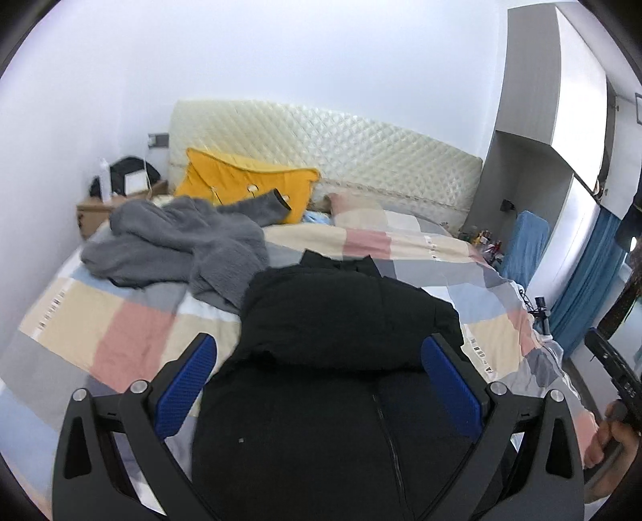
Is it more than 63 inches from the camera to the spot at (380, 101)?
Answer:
No
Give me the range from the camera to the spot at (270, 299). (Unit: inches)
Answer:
16.3
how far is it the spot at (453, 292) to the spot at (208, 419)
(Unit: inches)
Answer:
30.8
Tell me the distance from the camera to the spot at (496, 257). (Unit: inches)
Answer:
51.8
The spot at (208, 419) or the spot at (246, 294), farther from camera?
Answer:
spot at (246, 294)
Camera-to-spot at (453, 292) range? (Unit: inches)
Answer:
29.4
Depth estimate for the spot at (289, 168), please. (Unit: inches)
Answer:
41.5
